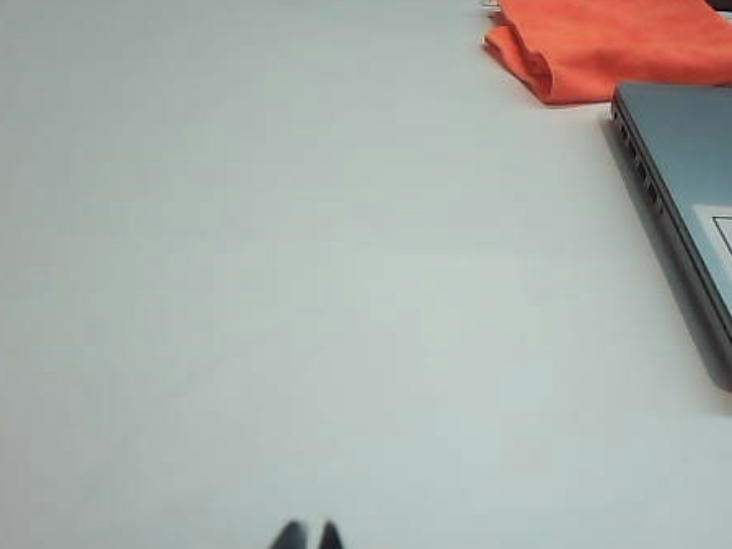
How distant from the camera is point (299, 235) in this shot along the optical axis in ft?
1.131

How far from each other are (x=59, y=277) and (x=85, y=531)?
0.411 feet

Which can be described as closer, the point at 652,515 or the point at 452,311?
the point at 652,515

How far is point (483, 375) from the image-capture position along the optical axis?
0.281 m

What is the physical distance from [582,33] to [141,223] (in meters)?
0.336

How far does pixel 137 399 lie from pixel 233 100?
9.23 inches

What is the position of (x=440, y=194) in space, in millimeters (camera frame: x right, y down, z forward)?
(38, -41, 376)

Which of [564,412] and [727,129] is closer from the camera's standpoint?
[564,412]

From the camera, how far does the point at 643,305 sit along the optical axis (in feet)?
1.035

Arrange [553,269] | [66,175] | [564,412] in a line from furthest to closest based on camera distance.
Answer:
[66,175] > [553,269] > [564,412]

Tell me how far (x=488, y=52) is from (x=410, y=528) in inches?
14.91

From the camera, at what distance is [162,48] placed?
503mm

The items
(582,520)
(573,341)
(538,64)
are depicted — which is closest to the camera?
(582,520)

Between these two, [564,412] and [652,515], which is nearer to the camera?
[652,515]

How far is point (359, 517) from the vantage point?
0.233m

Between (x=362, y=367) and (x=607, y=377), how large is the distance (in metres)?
0.094

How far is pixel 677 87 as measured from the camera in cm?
43.5

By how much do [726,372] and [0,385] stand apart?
0.888ft

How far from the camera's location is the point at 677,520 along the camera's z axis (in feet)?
0.772

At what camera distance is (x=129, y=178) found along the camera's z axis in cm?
37.7

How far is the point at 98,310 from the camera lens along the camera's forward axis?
0.990 feet

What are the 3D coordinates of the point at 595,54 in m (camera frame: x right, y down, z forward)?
(0.146, -0.140, 0.466)

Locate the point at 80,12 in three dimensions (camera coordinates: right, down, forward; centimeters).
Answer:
(-20.8, -19.2, 54.4)
